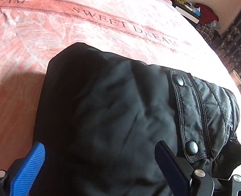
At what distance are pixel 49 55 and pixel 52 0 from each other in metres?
0.304

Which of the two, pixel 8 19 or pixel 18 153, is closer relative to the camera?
pixel 18 153

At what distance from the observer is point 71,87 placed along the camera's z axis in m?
0.160

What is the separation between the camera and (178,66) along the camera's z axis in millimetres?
441

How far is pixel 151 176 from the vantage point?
12.9 cm

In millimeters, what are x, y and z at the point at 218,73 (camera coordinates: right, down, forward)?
(497, -124, 633)

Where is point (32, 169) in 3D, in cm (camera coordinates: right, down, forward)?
(-5.6, 4.8, 7.8)

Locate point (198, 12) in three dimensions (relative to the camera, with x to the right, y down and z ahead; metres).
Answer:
(1.092, -1.118, 1.583)

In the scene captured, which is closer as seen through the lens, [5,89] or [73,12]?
[5,89]

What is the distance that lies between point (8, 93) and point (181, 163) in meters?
0.240

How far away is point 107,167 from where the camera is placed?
0.123m

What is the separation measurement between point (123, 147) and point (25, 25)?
1.150 feet

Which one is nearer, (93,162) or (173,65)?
(93,162)

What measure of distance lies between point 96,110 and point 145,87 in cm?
6.4

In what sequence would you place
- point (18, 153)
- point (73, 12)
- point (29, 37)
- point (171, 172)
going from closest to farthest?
point (171, 172)
point (18, 153)
point (29, 37)
point (73, 12)

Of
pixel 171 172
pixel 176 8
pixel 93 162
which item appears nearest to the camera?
pixel 171 172

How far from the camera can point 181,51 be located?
0.529 metres

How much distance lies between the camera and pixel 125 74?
0.575ft

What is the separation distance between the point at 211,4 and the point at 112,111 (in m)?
2.538

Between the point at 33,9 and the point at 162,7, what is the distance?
2.860 ft

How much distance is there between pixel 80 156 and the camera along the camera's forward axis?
4.84 inches

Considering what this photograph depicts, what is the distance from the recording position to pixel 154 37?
1.617 ft

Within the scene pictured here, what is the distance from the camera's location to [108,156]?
127mm
